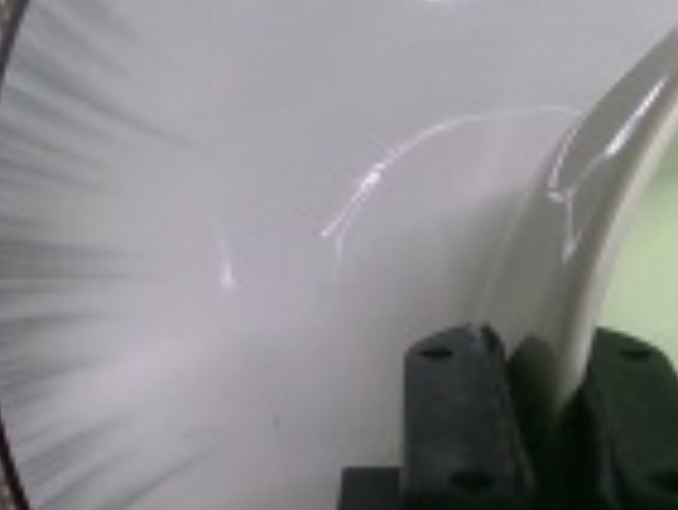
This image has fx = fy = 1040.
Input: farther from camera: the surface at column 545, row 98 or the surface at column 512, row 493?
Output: surface at column 545, row 98
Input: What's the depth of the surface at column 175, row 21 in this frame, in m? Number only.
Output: 0.148
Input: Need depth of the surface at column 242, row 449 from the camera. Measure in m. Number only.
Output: 0.156
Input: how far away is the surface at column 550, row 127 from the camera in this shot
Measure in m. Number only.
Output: 0.173
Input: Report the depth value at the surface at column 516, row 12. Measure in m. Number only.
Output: 0.170
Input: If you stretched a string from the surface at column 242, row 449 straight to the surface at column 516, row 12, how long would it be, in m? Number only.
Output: 0.082
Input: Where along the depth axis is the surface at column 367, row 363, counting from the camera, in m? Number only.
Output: 0.164
